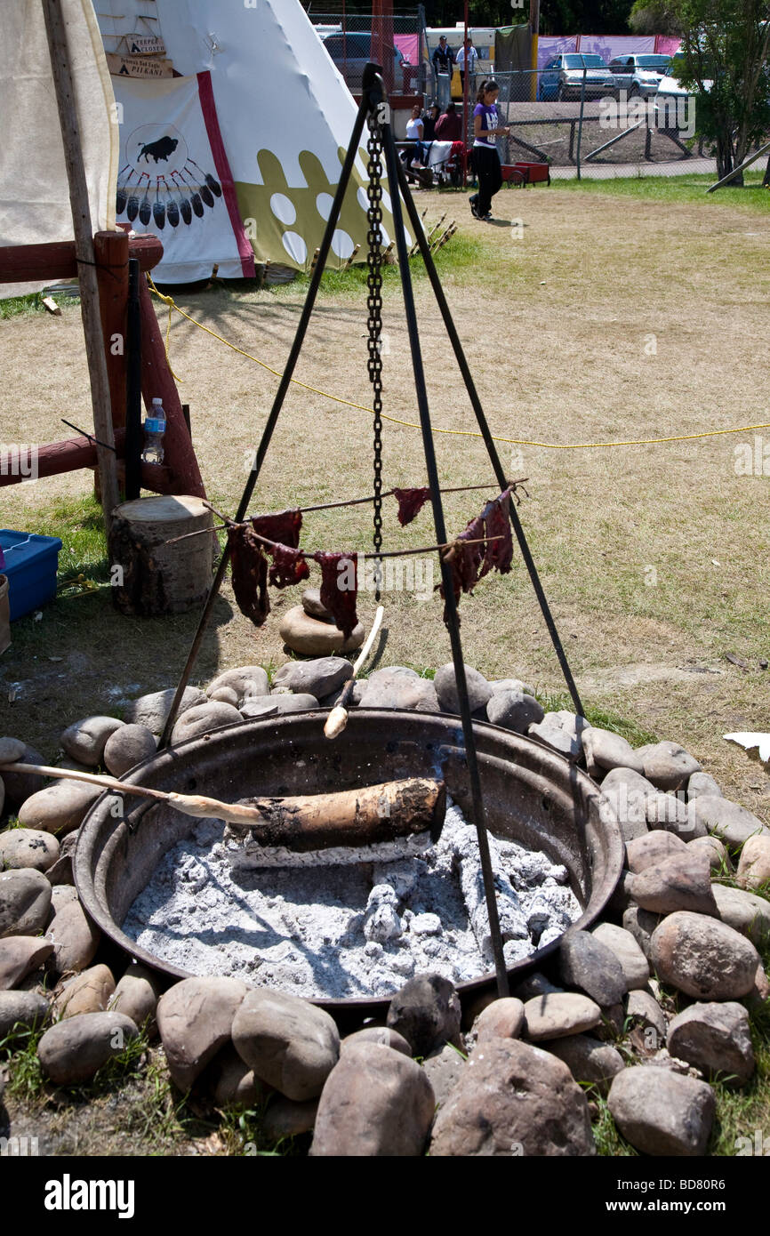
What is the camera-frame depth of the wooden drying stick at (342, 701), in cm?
293.8
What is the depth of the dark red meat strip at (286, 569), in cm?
274.8
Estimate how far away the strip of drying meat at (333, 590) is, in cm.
275.6
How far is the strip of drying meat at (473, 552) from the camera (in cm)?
262.5
